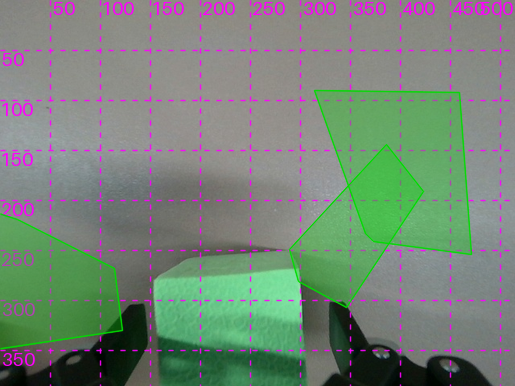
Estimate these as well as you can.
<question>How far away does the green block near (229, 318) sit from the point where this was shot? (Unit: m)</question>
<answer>About 0.125 m</answer>
